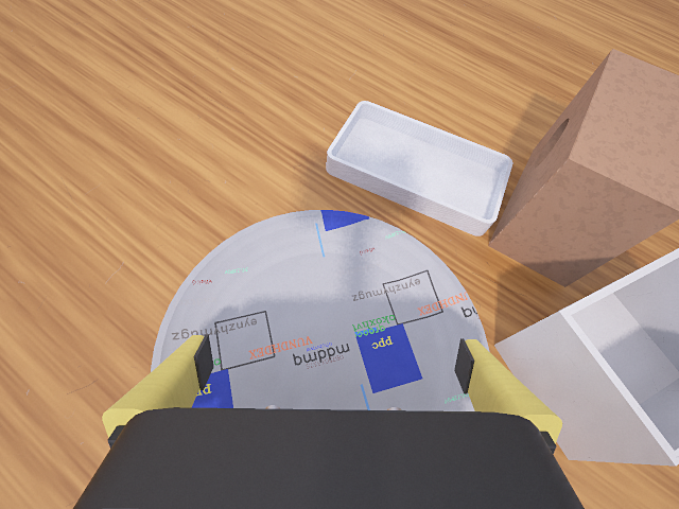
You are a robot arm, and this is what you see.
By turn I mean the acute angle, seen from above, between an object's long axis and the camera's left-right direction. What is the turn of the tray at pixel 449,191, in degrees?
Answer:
25
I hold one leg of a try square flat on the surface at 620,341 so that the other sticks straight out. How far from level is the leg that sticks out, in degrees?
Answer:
90
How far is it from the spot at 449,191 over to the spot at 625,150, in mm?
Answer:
97
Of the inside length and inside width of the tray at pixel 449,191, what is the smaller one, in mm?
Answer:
56
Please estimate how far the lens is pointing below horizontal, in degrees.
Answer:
62
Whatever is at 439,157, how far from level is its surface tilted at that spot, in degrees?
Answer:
0
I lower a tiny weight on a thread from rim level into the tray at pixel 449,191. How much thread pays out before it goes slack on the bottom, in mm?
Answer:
13
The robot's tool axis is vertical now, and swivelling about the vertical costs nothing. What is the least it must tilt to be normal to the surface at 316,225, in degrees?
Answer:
25
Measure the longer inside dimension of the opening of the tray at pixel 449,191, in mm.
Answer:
109
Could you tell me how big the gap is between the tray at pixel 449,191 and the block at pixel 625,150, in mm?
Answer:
5
